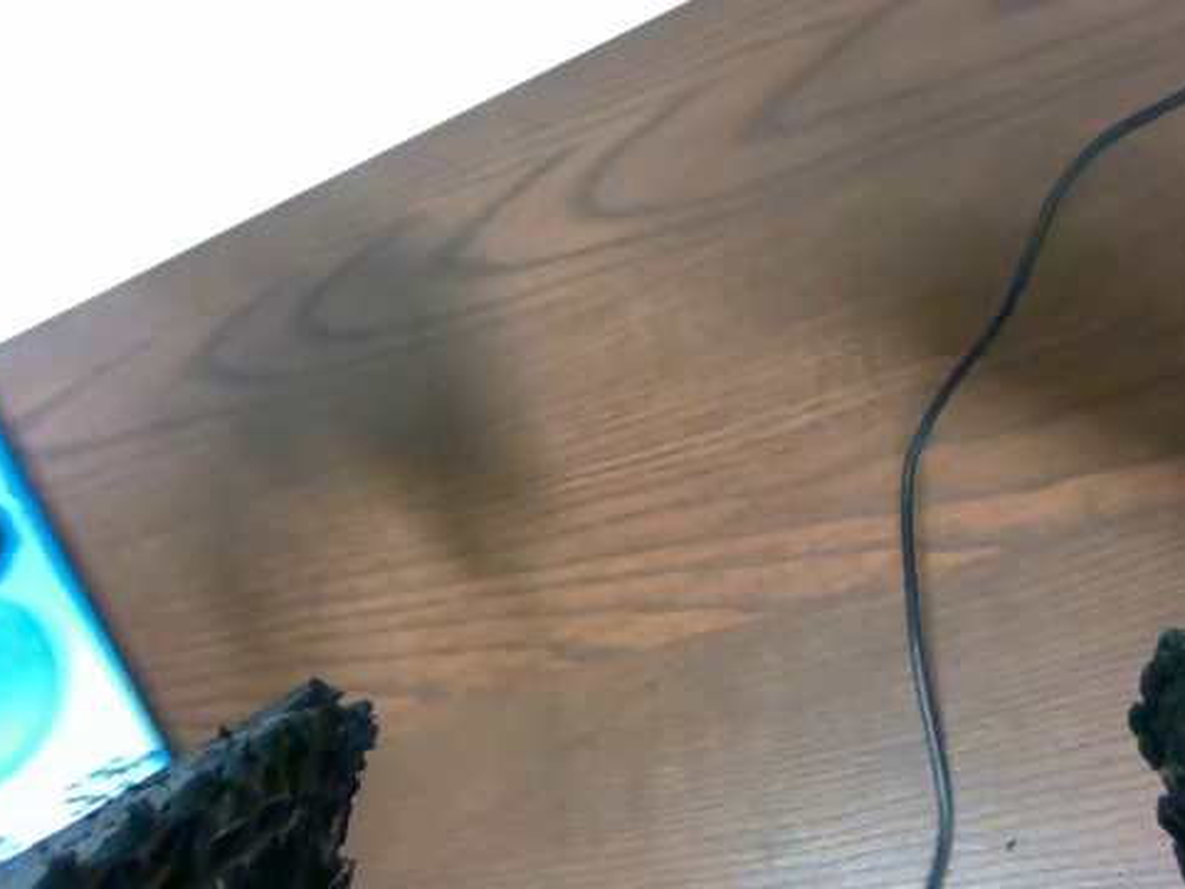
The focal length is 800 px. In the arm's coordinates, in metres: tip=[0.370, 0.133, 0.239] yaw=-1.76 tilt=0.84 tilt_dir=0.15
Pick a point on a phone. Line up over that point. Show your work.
Phone: pixel (45, 729)
Going straight down, the gripper lands at: (933, 737)
Gap right in the picture ≈ -0.209 m
Gap up in the picture ≈ -0.001 m
Picture right, in the arm's axes = (cos(yaw), sin(yaw)) = (cos(-1.76), sin(-1.76)) = (-0.188, -0.982)
Picture up, in the arm's axes = (-sin(yaw), cos(yaw)) = (0.982, -0.188)
Move = gap right × picture right + gap up × picture up = -0.209 × (-0.188, -0.982) + (-0.001) × (0.982, -0.188) = (0.038, 0.205) m
New position = tip + move = (0.370, 0.133) + (0.038, 0.205) = (0.408, 0.338) m
Length of the move = √(0.038² + 0.205²) = 0.208 m
Lined up already (within 0.02 m)? 0.208 ≥ 0.02, so no
